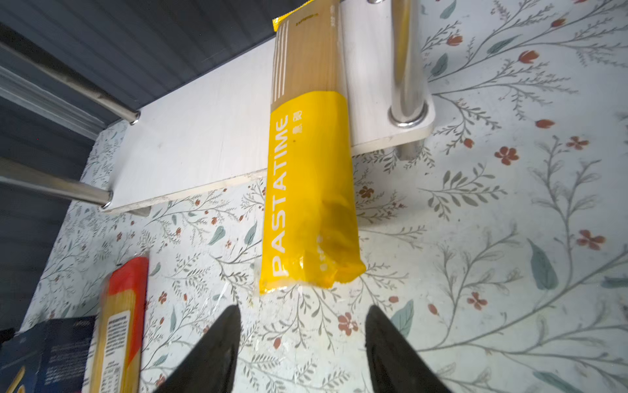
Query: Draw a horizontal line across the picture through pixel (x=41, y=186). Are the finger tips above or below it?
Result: In the picture, the finger tips are below pixel (x=41, y=186).
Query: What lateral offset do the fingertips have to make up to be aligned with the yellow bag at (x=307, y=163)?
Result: 6 millimetres right, more or less.
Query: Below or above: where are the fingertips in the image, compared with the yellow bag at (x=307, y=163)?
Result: In the image, the fingertips are below the yellow bag at (x=307, y=163).
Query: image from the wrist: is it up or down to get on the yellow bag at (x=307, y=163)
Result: Up, in its own frame.
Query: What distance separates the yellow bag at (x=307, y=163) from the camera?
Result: That's 177 millimetres.
